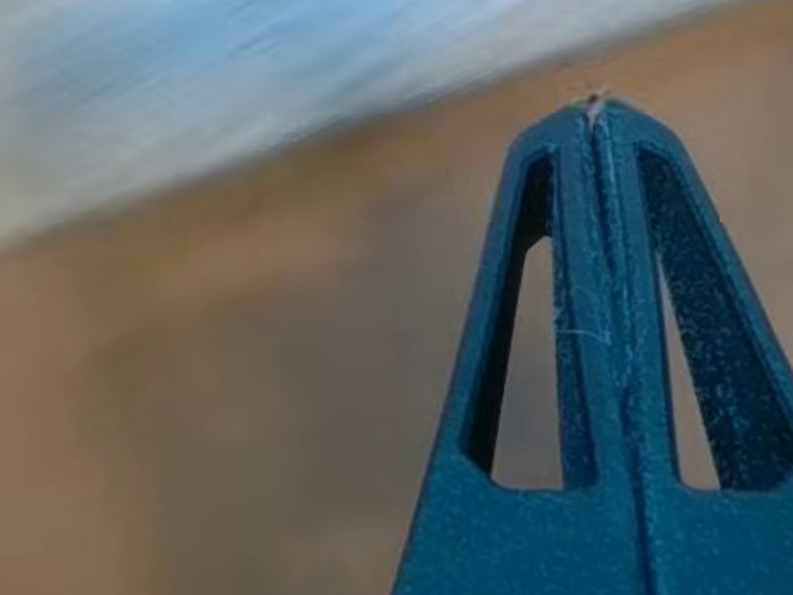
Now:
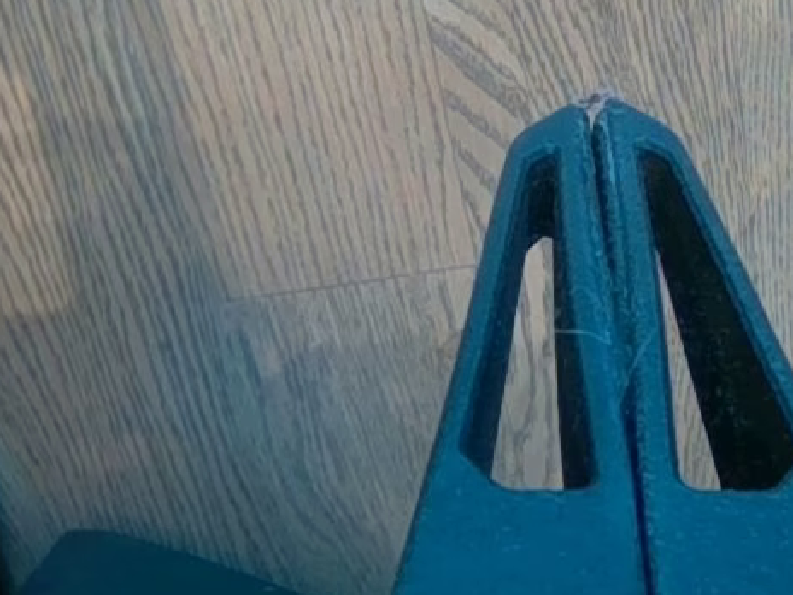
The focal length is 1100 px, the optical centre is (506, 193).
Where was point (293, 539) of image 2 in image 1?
out of view
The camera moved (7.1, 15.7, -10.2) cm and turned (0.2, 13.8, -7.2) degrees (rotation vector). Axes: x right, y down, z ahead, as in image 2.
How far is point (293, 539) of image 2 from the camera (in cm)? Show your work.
In image 1: out of view, so can't triangulate
Estimated depth ≈ 57.8 cm
